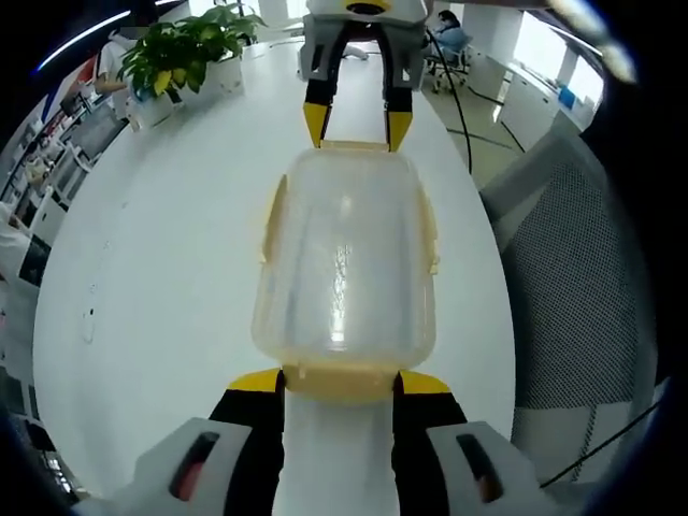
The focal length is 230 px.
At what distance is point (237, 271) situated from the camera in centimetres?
22.2

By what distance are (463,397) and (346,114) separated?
44.4 centimetres

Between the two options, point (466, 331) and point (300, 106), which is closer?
point (466, 331)

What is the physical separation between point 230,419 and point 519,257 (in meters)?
0.31

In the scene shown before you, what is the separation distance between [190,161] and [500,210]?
50.5 cm

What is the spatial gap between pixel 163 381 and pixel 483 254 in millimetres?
389

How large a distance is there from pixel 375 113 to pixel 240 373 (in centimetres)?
44.0

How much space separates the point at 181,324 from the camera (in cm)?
19.7

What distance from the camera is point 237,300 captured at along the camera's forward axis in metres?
0.21

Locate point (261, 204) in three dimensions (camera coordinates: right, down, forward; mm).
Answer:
(-97, -73, 257)

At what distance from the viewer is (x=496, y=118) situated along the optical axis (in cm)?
185.5

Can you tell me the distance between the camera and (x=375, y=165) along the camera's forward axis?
0.18 meters

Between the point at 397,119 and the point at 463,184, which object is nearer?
the point at 397,119

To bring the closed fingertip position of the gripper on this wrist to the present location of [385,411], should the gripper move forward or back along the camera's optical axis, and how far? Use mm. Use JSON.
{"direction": "forward", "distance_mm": 40}

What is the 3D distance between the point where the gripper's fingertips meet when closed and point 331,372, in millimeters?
17

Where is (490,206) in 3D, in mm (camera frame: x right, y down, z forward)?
(207, -81, 259)

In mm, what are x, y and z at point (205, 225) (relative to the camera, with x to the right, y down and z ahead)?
(-172, -51, 249)

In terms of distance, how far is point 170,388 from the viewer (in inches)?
6.55

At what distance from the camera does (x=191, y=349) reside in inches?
7.33

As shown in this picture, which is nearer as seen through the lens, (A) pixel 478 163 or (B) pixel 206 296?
(B) pixel 206 296

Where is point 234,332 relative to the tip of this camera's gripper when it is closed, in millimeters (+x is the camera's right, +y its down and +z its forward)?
(-100, 14, 71)

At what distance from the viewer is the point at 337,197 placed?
179 millimetres

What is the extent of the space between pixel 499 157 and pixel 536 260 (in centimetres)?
200.9

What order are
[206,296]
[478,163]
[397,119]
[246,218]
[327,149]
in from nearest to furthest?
1. [397,119]
2. [327,149]
3. [206,296]
4. [246,218]
5. [478,163]

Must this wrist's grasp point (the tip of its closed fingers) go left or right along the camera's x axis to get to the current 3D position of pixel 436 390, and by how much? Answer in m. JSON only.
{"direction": "right", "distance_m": 0.044}

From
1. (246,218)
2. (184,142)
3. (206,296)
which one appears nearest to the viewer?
(206,296)

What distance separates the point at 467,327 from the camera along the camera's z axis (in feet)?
0.63
